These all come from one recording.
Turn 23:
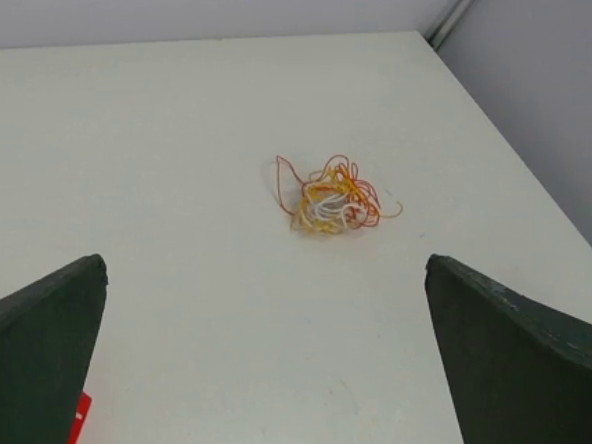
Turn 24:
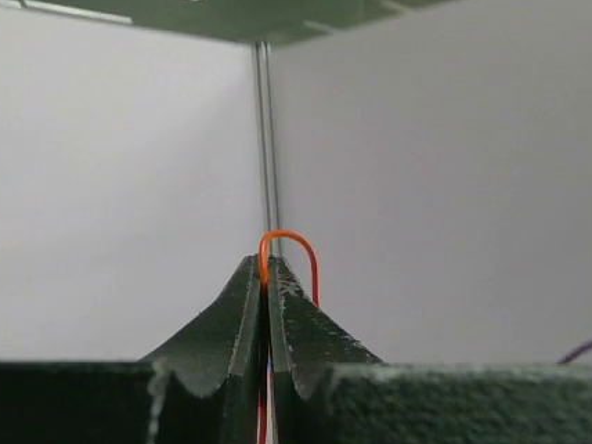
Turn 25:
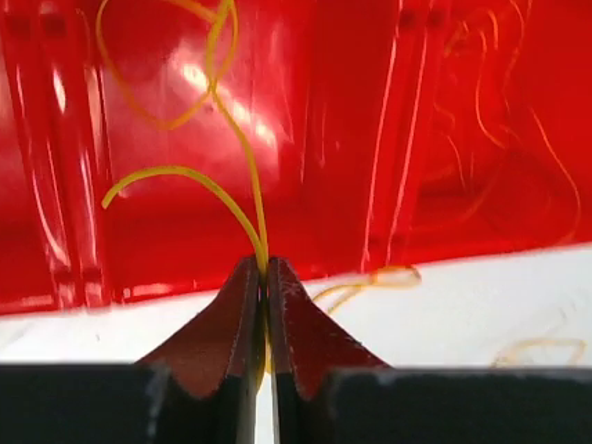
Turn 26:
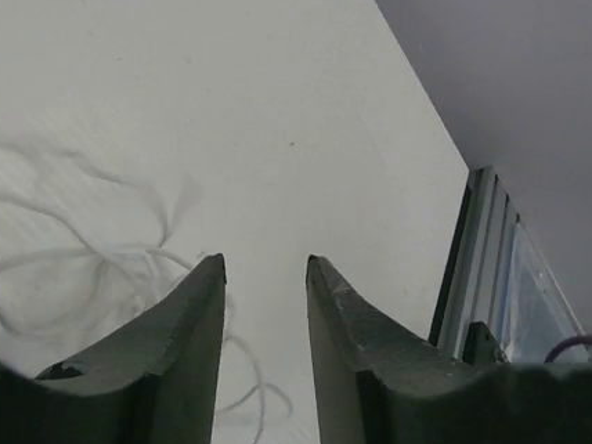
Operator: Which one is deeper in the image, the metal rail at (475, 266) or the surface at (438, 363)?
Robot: the metal rail at (475, 266)
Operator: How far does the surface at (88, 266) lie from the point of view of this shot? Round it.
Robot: 21 cm
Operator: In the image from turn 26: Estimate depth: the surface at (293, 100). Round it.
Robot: 34 cm
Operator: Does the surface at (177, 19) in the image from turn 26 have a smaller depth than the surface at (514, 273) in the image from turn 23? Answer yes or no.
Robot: yes
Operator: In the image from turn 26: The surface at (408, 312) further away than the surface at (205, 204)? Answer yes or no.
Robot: yes
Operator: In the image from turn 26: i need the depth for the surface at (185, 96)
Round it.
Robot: 27 cm
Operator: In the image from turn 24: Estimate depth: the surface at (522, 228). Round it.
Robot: 89 cm
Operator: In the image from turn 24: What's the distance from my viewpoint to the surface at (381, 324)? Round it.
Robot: 108 cm
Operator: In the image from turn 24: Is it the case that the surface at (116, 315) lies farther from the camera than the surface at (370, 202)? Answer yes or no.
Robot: no
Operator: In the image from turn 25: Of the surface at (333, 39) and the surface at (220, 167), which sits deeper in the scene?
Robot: the surface at (220, 167)
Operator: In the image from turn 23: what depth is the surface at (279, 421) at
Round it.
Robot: 47 cm
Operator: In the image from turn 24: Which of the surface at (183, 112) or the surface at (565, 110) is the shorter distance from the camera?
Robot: the surface at (565, 110)
